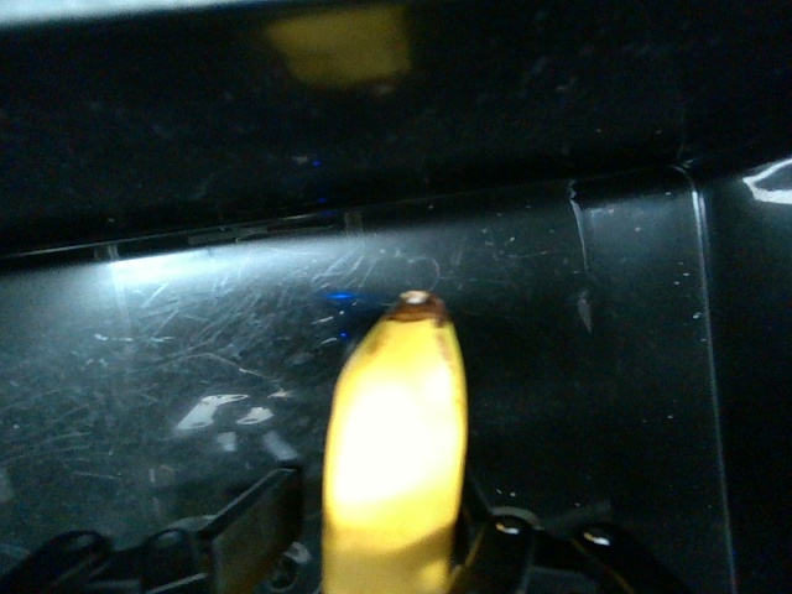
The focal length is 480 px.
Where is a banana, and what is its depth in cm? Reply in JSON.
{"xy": [397, 433], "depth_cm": 10.2}
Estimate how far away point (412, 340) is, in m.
0.11
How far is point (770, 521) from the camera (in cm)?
15.7
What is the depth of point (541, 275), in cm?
15.3
